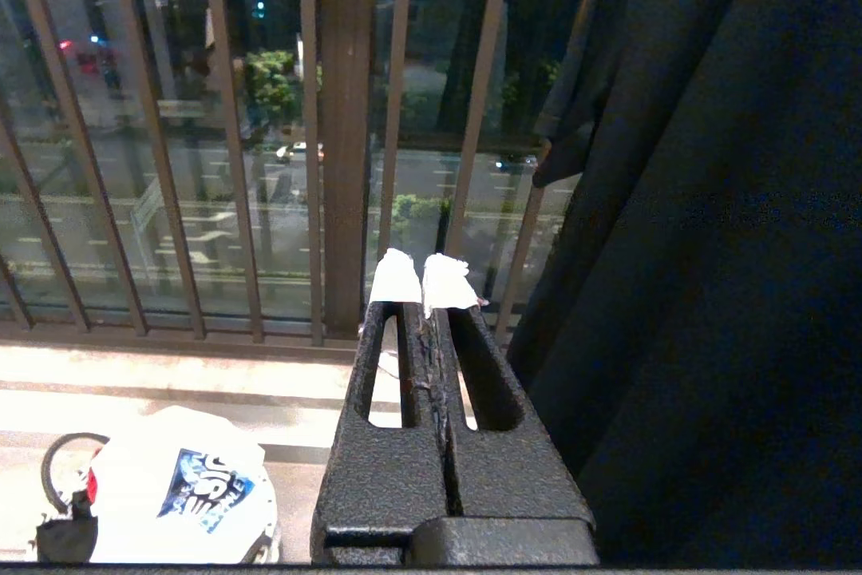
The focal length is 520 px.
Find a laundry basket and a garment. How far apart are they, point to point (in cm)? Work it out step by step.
Laundry basket: pixel (144, 490), depth ≈ 79.2 cm
Garment: pixel (181, 479), depth ≈ 81.2 cm
Difference across the image ≈ 5.1 cm
Depth difference = 81.2 − 79.2 = 2.0 cm
Straight-line distance = √(difference across the image² + depth difference²) = √(5.1² + 2.0²) = 5.5 cm
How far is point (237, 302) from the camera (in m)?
1.120
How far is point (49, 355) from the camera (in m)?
1.143
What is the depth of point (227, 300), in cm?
111.8
